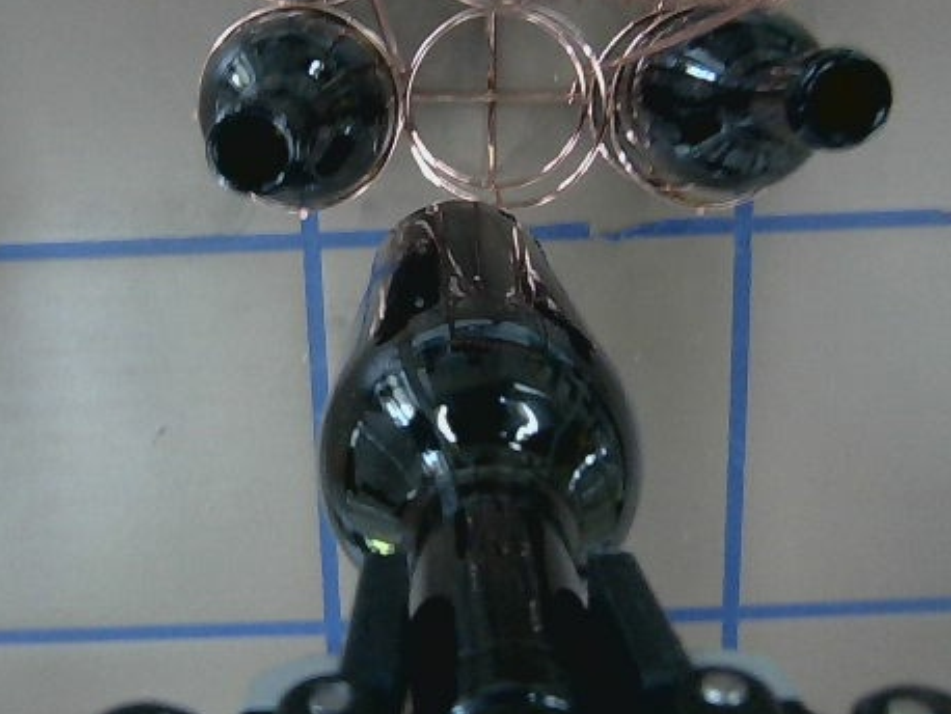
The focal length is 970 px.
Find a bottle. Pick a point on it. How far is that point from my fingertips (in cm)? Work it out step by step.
Where the fingertips would meet: pixel (496, 605), depth ≈ 16.0 cm
Bottle: pixel (719, 113), depth ≈ 32.8 cm
Ahead = object depth − fingertip depth = 32.8 − 16.0 = 16.8 cm
Right of the fingertips ≈ 8.8 cm
Down from the fingertips ≈ -10.7 cm
Straight-line distance = √(ahead² + right² + down²) = √(16.8² + 8.8² + (-10.7)²) = 21.8 cm
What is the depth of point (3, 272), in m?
0.54
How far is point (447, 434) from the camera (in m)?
0.18
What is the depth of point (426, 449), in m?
0.18
